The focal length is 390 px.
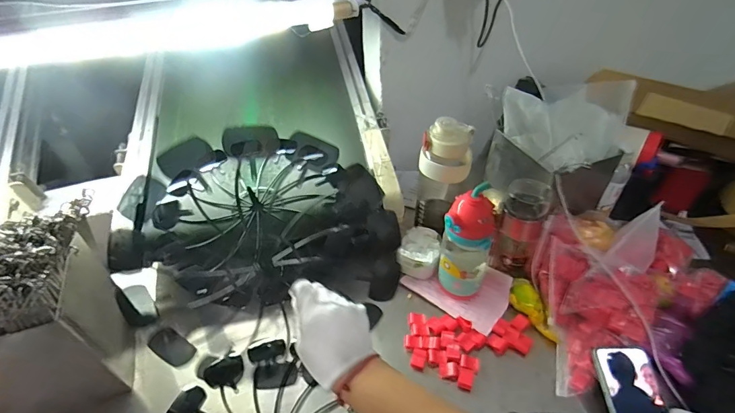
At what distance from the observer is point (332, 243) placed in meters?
0.652

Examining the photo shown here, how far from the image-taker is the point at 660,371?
550mm

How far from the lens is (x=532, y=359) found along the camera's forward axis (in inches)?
23.68

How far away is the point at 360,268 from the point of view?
0.624 m

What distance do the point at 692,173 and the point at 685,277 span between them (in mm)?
252

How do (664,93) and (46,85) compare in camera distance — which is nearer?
(664,93)

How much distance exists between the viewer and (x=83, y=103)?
103.0 cm

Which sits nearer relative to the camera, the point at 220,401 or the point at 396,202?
the point at 220,401

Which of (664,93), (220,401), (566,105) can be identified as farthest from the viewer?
(664,93)

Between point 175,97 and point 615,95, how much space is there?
2.648 feet

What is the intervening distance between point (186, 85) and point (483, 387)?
778mm

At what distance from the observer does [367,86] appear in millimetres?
875

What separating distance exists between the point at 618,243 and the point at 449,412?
430 mm

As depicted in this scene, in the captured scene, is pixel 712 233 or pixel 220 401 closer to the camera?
pixel 220 401

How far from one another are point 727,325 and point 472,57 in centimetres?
63.2

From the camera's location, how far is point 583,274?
611mm

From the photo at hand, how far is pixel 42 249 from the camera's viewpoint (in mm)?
401

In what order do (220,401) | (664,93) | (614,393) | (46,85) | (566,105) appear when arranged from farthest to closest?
(46,85) > (664,93) > (566,105) > (220,401) > (614,393)

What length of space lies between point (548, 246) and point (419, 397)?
35.0 centimetres

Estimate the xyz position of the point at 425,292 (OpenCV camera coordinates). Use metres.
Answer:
(0.101, 0.152, 0.692)

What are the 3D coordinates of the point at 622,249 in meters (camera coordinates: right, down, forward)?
(0.402, 0.067, 0.621)

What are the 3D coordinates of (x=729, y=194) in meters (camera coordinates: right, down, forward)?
(0.645, -0.021, 0.702)

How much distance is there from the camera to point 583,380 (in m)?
0.545
